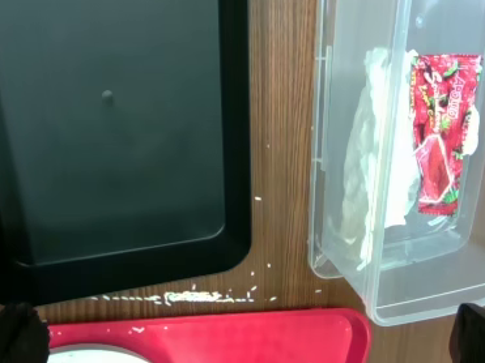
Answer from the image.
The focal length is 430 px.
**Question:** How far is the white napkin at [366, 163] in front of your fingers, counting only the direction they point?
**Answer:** 20.5 centimeters

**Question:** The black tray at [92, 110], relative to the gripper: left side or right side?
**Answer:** left

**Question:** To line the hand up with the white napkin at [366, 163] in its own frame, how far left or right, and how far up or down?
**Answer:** right: 8.4 centimeters / down: 5.3 centimeters

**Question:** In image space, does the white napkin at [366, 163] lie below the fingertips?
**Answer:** no

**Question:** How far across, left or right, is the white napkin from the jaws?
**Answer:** right: 8.4 centimeters

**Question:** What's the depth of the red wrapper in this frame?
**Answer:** 34.4 centimeters

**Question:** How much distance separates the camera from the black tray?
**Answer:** 29.6 centimeters

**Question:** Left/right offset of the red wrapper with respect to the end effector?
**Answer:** right: 15.7 centimeters

